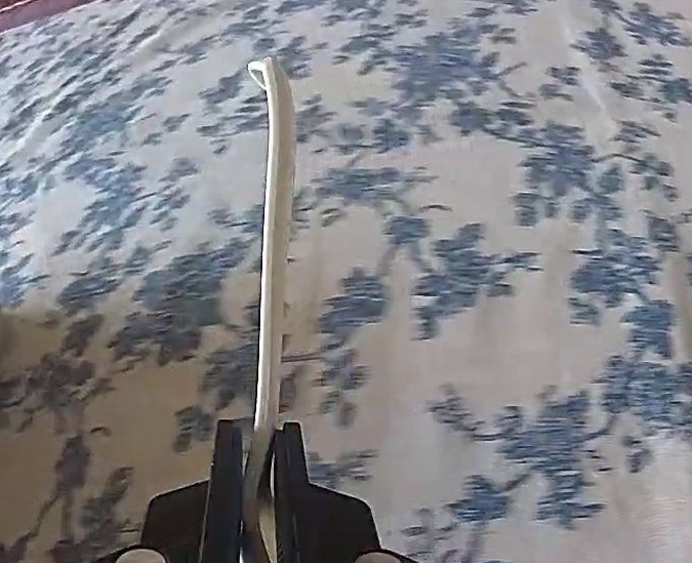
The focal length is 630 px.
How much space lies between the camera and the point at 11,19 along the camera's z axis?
1.177m

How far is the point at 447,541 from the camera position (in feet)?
0.555

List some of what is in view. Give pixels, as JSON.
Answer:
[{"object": "white spoon", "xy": [274, 233]}]

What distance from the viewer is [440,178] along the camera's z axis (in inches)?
10.82

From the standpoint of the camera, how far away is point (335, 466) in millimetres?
195

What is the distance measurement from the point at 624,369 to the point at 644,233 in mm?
63

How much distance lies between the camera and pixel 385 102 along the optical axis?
0.326 m

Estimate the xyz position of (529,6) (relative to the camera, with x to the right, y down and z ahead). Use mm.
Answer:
(122, -174, 366)

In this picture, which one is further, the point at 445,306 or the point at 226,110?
the point at 226,110

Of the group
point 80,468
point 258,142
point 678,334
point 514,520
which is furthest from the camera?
point 258,142

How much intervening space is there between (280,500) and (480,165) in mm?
210

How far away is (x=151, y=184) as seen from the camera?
1.085 ft

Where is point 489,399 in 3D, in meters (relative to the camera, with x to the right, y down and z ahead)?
(0.047, 0.037, 0.198)

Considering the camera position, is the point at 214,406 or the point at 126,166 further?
the point at 126,166

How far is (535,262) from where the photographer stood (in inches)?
9.07

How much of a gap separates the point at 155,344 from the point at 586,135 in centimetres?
21.2

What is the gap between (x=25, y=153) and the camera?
405 millimetres

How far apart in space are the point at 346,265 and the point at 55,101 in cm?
33.6
